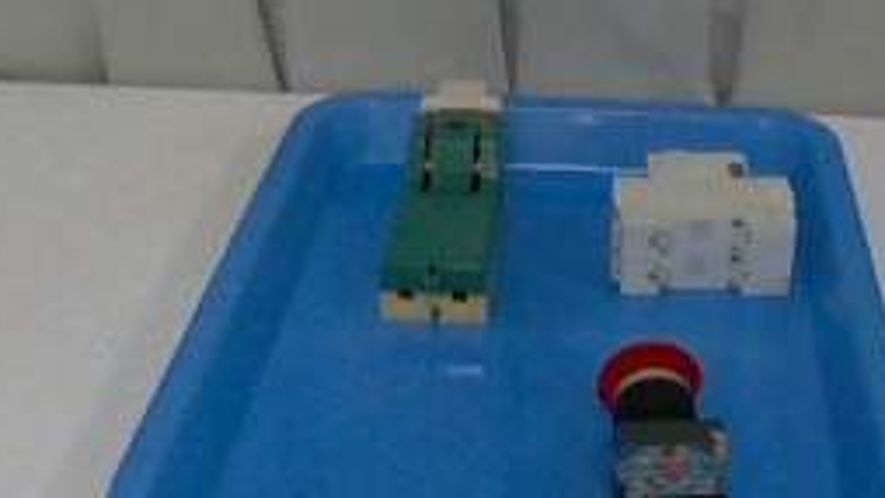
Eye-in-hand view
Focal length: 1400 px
Imagine wiping the image blank with a sideways stroke beginning at the left border. Does the white blocky component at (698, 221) vanish ahead of the centre point?
Answer:
no
Which side of the frame, right or left, holds the white blocky component?
Answer:
right
